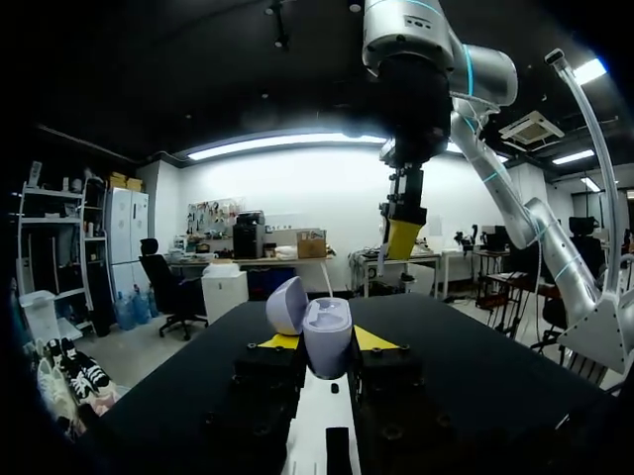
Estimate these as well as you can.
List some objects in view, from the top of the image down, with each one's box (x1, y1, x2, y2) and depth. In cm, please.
- black coffee machine: [233, 211, 265, 259]; 263.1 cm
- cardboard box: [297, 230, 327, 259]; 252.3 cm
- black office chair: [140, 238, 208, 340]; 181.8 cm
- white cabinet: [201, 271, 249, 324]; 198.9 cm

